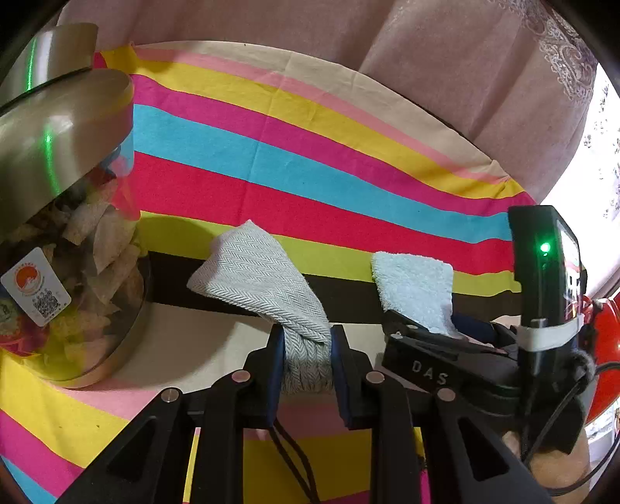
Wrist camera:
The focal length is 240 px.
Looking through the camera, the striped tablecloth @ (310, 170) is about 0.29 meters away.
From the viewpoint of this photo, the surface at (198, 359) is 0.13 meters away.
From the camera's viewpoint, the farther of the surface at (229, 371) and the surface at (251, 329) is the surface at (251, 329).
